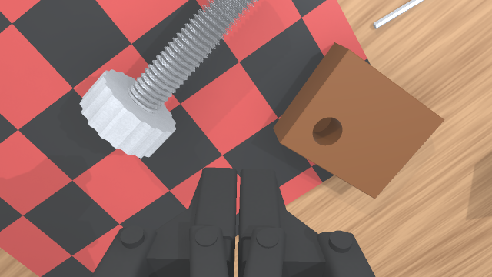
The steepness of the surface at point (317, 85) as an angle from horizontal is 89°.
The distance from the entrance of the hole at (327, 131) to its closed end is 0.8in.
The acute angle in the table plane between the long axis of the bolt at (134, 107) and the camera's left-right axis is 45°.
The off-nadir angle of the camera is 24°.
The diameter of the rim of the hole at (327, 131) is 0.7in.
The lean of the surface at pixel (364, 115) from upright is 90°.
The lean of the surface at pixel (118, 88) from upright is 0°.
